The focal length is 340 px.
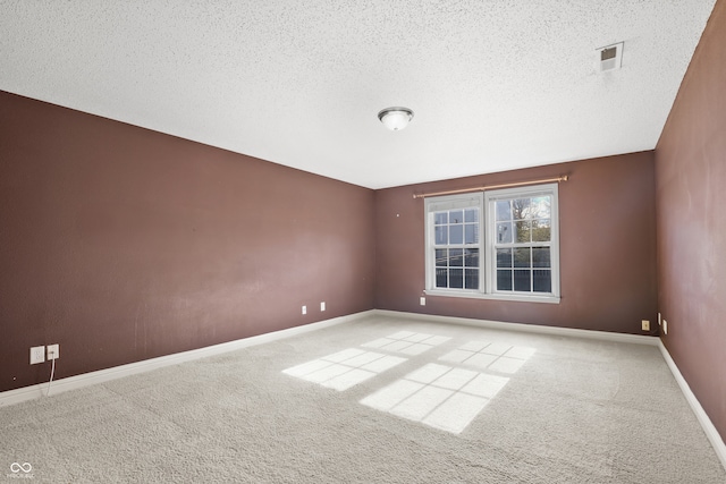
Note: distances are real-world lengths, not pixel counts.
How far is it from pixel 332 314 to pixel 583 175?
13.2 ft

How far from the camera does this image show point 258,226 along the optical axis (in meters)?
4.41

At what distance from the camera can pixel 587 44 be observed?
207 centimetres

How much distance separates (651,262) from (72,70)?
19.3 ft

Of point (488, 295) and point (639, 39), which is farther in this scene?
point (488, 295)

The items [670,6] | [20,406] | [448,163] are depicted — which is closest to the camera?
[670,6]

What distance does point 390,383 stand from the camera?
2.91 m

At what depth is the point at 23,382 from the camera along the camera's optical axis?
2.62m

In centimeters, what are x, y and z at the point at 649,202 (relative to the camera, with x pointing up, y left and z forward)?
(47, -342, 411)

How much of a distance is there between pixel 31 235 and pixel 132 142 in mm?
1141

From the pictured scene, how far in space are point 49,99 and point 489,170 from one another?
4953 mm

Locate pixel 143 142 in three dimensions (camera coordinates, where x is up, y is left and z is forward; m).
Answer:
(0.97, 2.14, 3.35)

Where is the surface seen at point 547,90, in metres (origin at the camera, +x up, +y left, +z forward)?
(1.17, -1.41, 2.64)

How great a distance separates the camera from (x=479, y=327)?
5137 mm

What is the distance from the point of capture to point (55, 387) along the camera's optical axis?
2.74 m

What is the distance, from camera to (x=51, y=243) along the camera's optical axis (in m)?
2.79

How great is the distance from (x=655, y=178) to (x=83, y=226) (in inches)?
235

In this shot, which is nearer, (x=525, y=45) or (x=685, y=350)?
(x=525, y=45)

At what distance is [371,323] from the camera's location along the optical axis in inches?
215

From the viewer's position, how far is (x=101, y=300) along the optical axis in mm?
3035

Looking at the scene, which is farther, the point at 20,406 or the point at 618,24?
the point at 20,406

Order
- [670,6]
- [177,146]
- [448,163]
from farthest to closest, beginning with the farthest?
[448,163], [177,146], [670,6]

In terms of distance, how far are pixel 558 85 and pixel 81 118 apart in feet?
12.9
